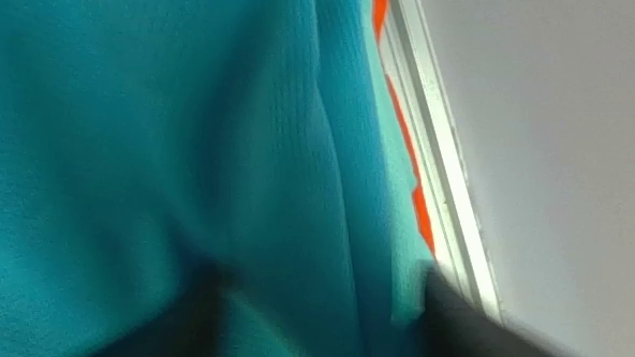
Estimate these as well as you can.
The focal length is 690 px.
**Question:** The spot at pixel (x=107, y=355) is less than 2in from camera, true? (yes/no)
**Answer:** No

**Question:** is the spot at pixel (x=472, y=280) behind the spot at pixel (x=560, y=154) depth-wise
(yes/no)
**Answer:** Yes

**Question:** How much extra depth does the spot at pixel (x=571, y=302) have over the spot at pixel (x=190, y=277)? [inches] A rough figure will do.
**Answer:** About 8in

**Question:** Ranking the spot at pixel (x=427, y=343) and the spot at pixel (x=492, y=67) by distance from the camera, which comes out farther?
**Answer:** The spot at pixel (x=492, y=67)

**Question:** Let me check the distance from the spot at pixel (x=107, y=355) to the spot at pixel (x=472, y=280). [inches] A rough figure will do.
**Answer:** About 12in

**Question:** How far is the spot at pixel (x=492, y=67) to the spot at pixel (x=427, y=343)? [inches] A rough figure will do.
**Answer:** About 8in

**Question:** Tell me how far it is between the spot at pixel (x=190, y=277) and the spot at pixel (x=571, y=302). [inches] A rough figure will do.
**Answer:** About 10in

